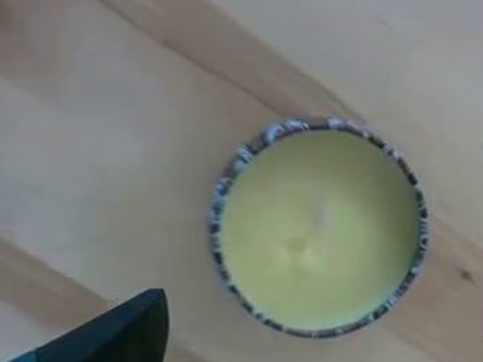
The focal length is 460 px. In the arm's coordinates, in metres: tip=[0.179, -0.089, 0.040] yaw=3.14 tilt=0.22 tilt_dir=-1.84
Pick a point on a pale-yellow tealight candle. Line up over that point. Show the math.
Pale-yellow tealight candle: pixel (321, 226)
Going straight down, the gripper lands at: (327, 289)
Gap right in the picture ~ -0.002 m
Gap up in the picture ~ 0.018 m
Picture right, in the arm's axes = (cos(yaw), sin(yaw)) = (cos(3.14), sin(3.14)) = (-1.000, 0.002)
Picture up, in the arm's axes = (-sin(yaw), cos(yaw)) = (-0.002, -1.000)
Move = gap right * picture right + gap up * picture up = -0.002 * (-1.000, 0.002) + 0.018 * (-0.002, -1.000) = (0.002, -0.018) m
New position = tip + move = (0.179, -0.089) + (0.002, -0.018) = (0.181, -0.107) m
Length of the move = sqrt(0.002**2 + (-0.018)**2) = 0.018 m
Lined up to begin with (within 0.02 m)? 0.018 < 0.02, so yes
